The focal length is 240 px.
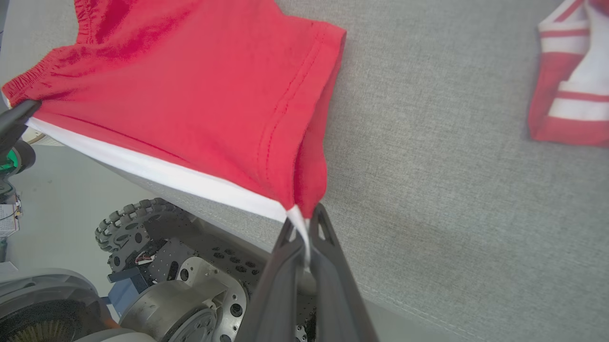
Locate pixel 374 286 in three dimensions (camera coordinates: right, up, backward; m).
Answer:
(0.045, -0.073, -0.146)

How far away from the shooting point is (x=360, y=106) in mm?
148

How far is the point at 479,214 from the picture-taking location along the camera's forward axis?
0.127m

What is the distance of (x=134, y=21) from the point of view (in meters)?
0.208

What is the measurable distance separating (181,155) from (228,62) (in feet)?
0.247

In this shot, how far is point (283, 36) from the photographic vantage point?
0.157 meters

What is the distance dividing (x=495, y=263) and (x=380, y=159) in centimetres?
8.4

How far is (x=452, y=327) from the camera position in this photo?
0.130 m

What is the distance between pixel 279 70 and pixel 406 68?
0.079 metres

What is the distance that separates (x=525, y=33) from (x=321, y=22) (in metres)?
0.115

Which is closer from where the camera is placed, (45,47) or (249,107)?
(249,107)

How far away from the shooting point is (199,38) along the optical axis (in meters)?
0.180

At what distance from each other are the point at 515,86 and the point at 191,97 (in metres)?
0.205

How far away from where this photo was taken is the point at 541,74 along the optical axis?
0.389 feet

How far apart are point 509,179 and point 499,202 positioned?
13mm

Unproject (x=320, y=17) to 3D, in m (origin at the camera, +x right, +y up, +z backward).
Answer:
(0.012, 0.103, -0.157)

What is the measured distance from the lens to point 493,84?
12.6 cm

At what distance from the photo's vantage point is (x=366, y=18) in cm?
14.7

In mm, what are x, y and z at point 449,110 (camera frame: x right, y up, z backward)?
(84, 34, -133)
